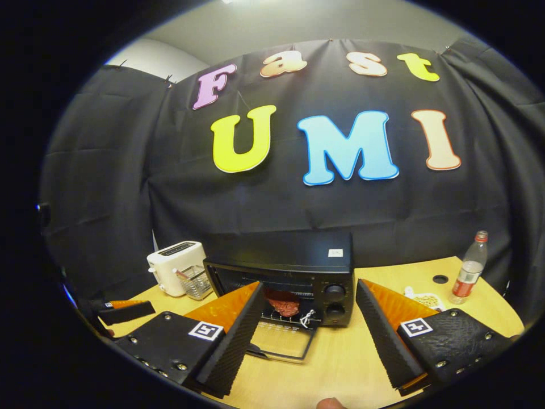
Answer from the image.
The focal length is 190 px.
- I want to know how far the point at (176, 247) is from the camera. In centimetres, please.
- Roughly 61.2 cm from the viewpoint.
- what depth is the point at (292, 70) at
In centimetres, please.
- 67.1 cm.
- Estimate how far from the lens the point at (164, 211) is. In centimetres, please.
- 87.5 cm, roughly.
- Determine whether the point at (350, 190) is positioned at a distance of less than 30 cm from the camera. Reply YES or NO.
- NO
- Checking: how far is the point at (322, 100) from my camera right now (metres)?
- Depth: 0.618 m.
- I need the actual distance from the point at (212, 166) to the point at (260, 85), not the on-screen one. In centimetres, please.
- Estimated: 49.8 cm.
